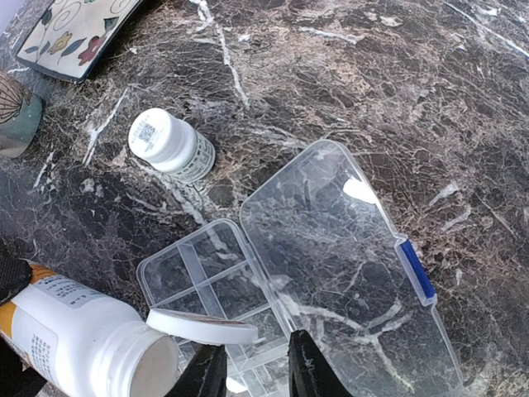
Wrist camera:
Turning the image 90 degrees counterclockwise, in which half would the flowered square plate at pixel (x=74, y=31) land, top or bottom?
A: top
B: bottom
B

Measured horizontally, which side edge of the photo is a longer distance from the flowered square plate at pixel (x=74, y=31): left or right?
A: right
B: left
A

